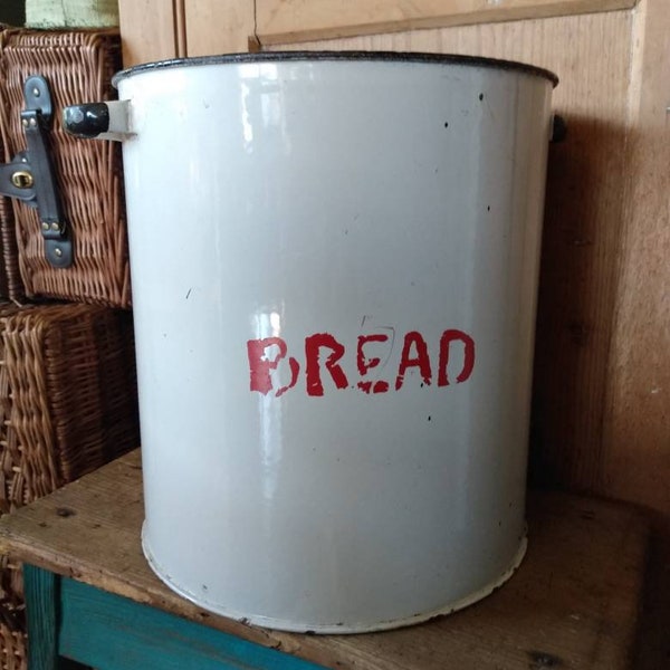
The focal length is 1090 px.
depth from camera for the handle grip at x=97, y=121 Estimated at 79.5 cm.
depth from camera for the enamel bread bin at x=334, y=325 Estimated at 75.8 cm.
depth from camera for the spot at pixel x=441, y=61 Estimated at 73.5 cm.
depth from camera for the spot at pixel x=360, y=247 Estimated at 75.0 cm.
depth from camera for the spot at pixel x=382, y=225 Estimated at 75.0 cm.
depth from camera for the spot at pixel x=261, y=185 Estimated at 74.9 cm.
